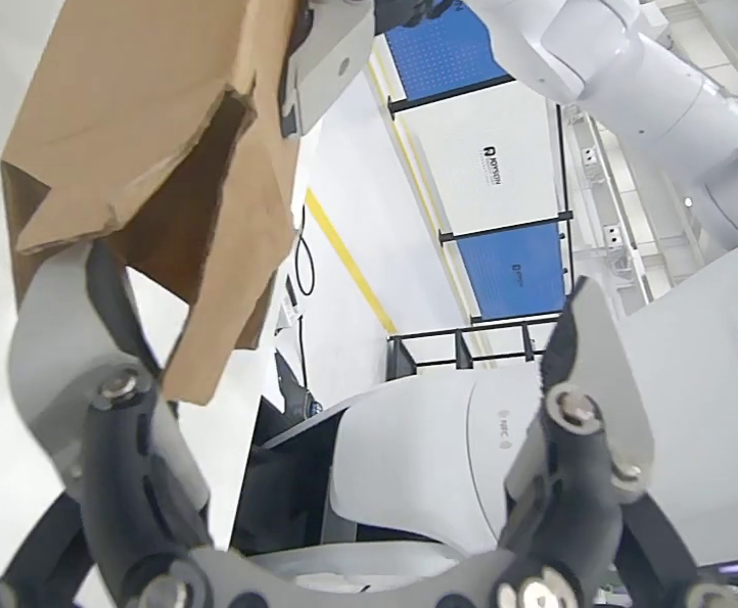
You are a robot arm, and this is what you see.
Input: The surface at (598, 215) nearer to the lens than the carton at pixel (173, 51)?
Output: no
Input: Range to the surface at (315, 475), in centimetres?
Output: approx. 73.5 centimetres
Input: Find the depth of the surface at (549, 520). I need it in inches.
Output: approx. 3.0 inches
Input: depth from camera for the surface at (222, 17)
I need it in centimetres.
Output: approx. 9.7 centimetres
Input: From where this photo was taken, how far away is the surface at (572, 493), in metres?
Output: approx. 0.077 metres
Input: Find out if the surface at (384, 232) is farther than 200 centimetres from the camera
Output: yes
